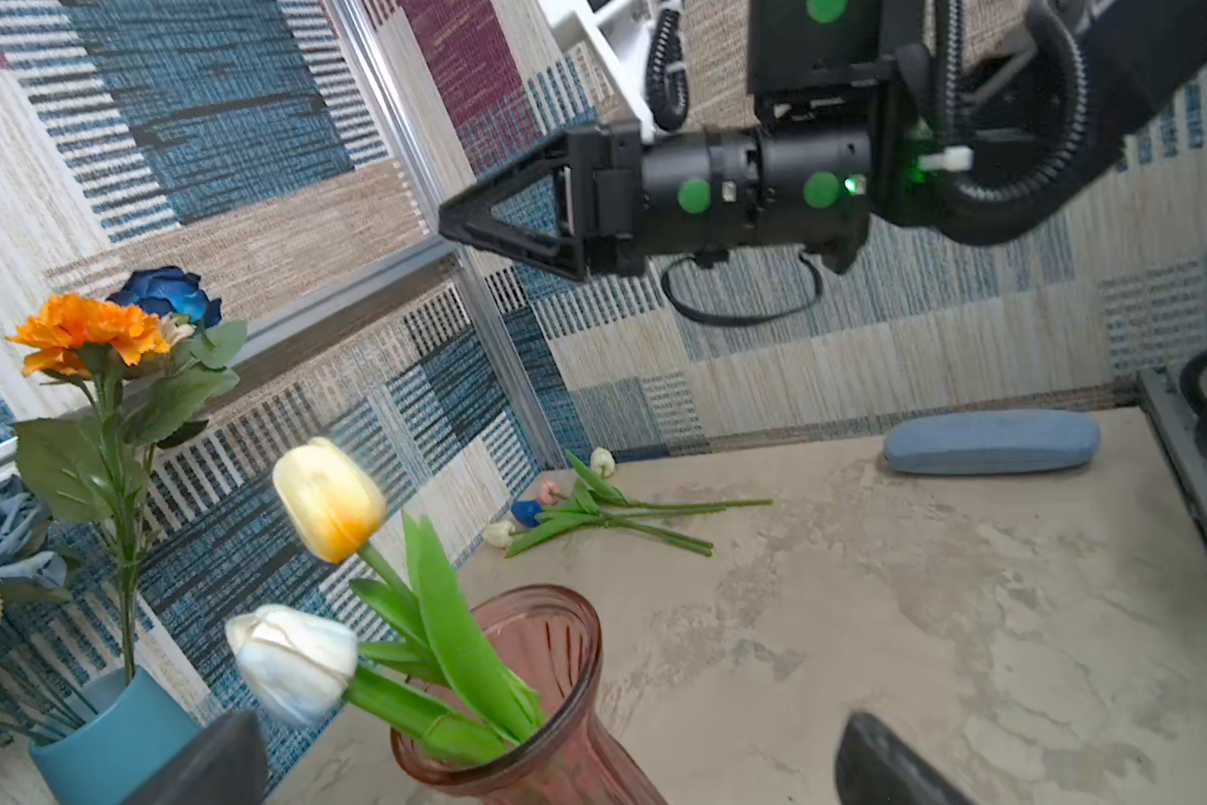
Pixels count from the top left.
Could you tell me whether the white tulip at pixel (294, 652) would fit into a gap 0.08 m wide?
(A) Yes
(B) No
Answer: A
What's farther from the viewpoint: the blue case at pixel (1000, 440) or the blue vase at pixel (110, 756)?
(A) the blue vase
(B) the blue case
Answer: B
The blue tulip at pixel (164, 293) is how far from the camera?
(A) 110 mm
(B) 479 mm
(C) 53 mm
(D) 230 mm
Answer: B
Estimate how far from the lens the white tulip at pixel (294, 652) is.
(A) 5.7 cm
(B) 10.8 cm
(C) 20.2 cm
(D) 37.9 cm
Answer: C
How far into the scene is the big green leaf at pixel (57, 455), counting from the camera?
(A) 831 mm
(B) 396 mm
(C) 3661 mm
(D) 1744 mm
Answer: B
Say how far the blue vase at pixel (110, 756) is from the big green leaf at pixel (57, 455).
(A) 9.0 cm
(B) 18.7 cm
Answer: B
